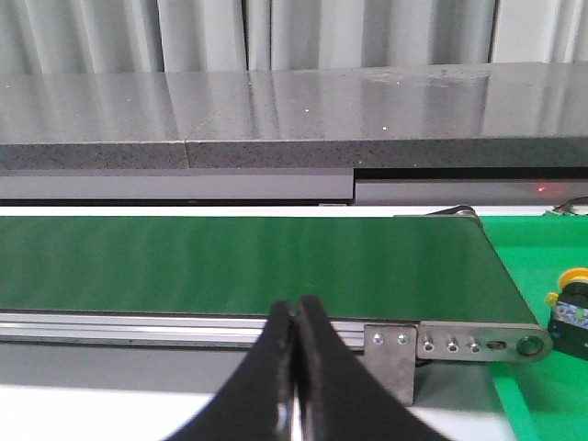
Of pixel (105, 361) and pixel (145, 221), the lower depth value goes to pixel (105, 361).
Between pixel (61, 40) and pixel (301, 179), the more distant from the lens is pixel (61, 40).
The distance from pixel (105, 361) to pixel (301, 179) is 13 inches.
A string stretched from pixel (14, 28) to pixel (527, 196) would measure 52 inches.
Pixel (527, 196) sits 24 inches from the camera.
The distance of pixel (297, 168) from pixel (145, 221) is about 9 inches.
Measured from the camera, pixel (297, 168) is 24 inches away.
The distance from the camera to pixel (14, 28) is 48 inches.
